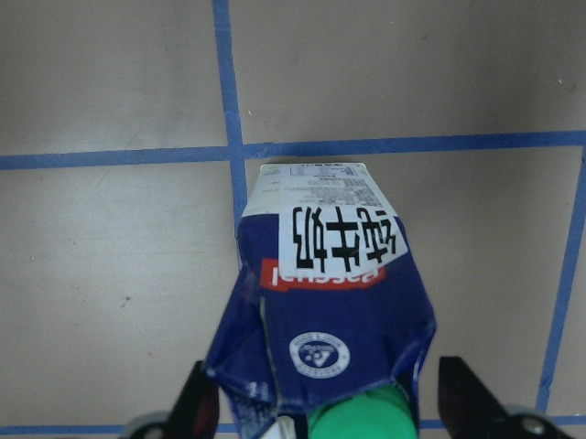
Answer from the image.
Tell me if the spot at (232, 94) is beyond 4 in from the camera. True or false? True
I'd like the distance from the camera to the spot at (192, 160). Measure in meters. 0.290 m
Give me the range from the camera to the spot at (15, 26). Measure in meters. 0.262 m
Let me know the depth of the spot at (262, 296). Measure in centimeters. 14.3 cm
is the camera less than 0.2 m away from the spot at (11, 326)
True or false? False
